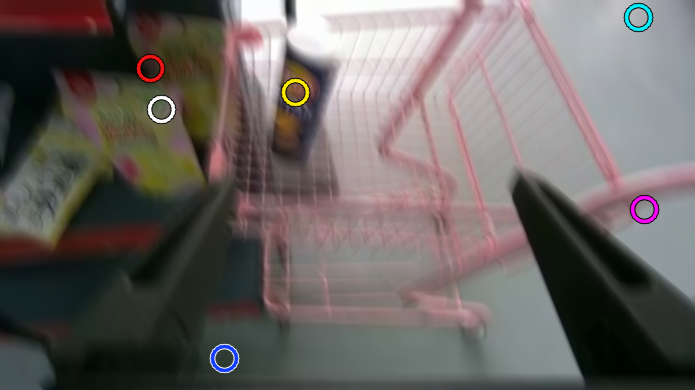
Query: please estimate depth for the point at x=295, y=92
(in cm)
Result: 43.2
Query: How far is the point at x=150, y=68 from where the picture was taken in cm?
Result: 59.6
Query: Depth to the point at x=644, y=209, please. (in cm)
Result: 138.0
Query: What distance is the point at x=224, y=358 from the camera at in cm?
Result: 96.4
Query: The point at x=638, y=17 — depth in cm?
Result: 203.6
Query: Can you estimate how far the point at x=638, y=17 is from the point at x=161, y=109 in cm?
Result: 264.1
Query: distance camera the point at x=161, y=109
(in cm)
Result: 48.2
